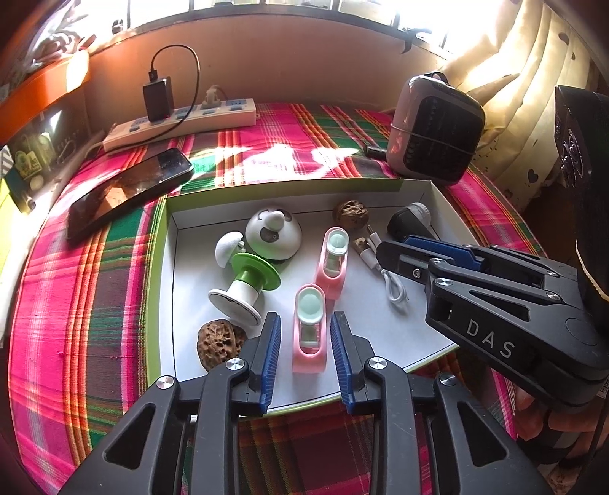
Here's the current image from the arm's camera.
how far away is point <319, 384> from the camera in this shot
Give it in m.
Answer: 0.121 m
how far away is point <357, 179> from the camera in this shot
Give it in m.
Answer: 0.181 m
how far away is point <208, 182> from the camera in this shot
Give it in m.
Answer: 0.210 m
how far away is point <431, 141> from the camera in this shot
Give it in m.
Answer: 0.212 m
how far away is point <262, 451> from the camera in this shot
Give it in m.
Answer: 0.095 m
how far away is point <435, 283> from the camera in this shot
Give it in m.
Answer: 0.080 m
